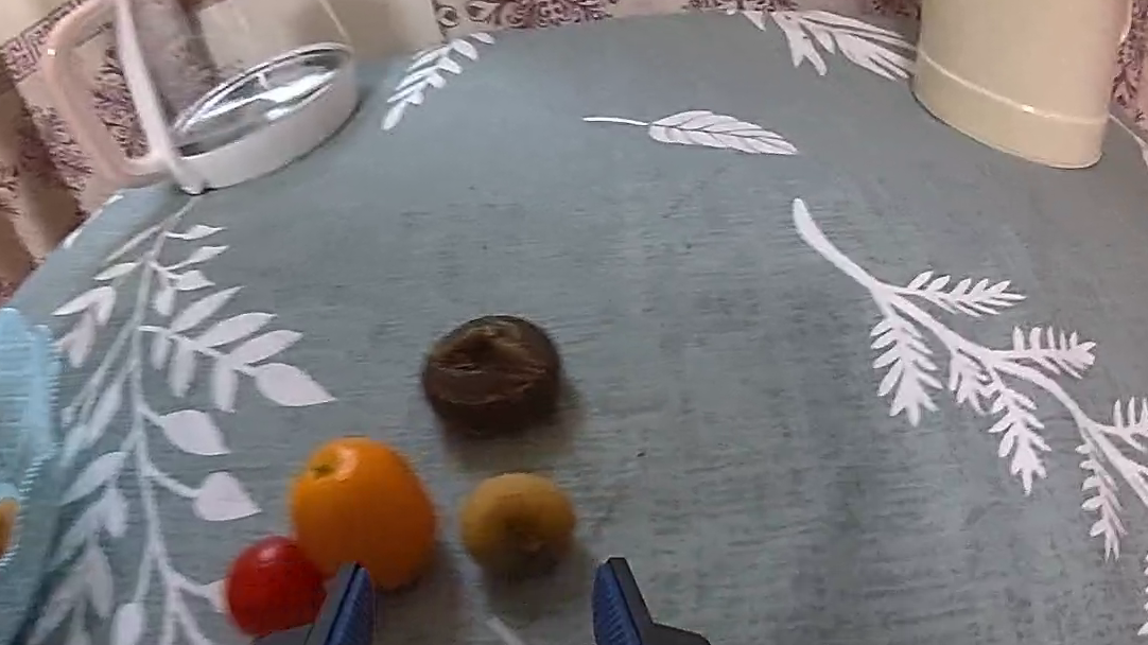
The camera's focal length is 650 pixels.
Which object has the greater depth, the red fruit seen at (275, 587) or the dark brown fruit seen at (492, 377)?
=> The dark brown fruit.
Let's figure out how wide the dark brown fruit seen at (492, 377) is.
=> About 1.6 inches.
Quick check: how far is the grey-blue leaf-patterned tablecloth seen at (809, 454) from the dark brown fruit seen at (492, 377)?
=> About 3.6 inches.
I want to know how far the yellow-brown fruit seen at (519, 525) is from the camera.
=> About 5.9 inches.
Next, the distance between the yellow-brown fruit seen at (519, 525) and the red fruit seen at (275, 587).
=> About 2.5 inches.
